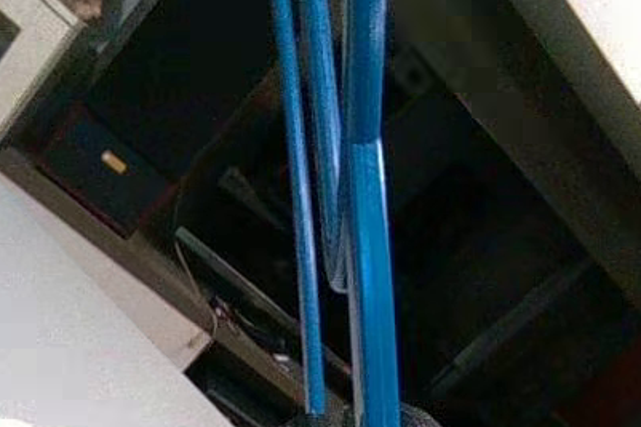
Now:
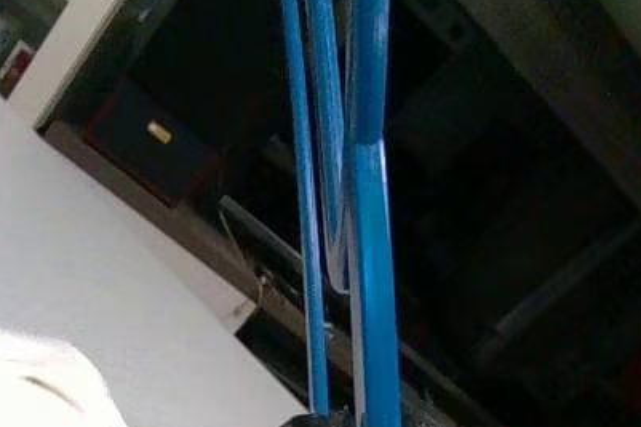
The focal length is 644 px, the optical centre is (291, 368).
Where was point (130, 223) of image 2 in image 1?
[82, 252]
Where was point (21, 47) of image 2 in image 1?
out of view
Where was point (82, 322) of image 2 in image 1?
[7, 350]
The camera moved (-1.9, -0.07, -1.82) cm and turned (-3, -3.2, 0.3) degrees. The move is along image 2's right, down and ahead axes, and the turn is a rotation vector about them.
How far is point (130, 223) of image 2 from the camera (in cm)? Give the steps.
Match in image 1: (82, 252)
Lens distortion: small
With the camera's turn undone = (82, 252) rotated by (3, 3.2, -0.3) degrees = (118, 220)
Shift in x = 118 - 130 = -12 px
Pixels from centre = 118 - 291 = -173 px
Depth = (focal length * move right - pixels from centre * move ahead) / shift = (644 * (-1.9) - (-173) * (-1.82)) / (-12) = (-1223.6 - 314.86) / (-12) = -1538.46 / (-12) = 128.2 cm
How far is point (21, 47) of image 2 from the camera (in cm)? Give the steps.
Match in image 1: out of view, so can't triangulate
Depth ~ 120.7 cm
